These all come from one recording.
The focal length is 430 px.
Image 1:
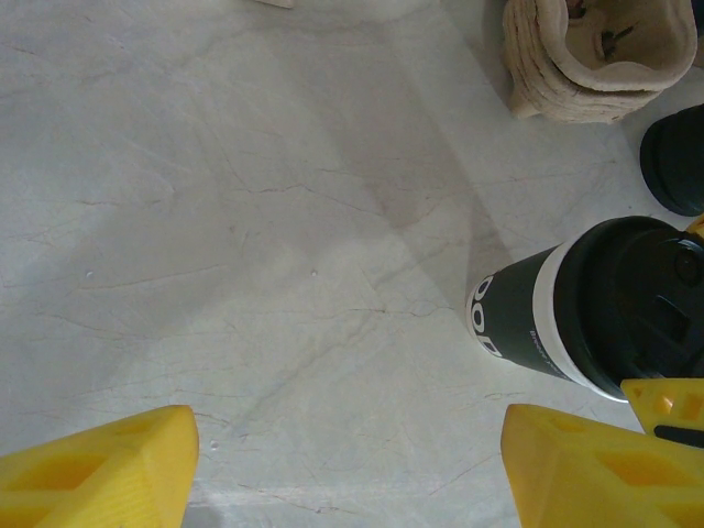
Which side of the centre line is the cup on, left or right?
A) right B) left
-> A
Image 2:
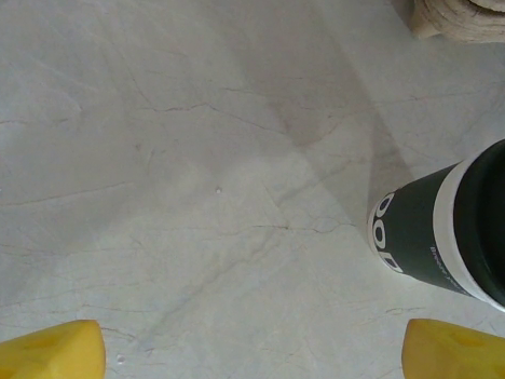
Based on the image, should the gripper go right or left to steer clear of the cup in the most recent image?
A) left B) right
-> A
